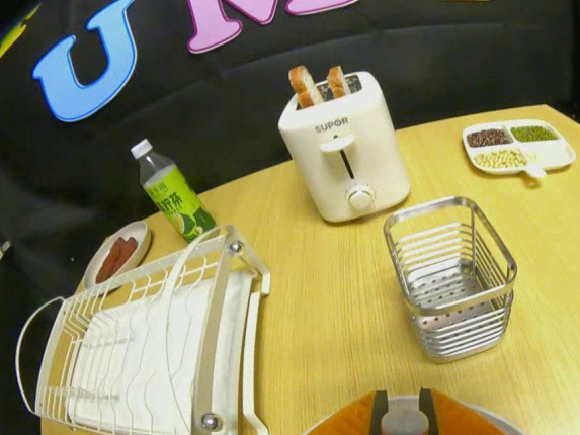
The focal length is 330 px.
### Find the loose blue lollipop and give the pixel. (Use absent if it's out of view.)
absent

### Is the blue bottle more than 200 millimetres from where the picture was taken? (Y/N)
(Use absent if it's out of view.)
absent

### The green-labelled plastic bottle — depth (millimeters)? (Use absent if it's out of view.)
roughly 485 millimetres

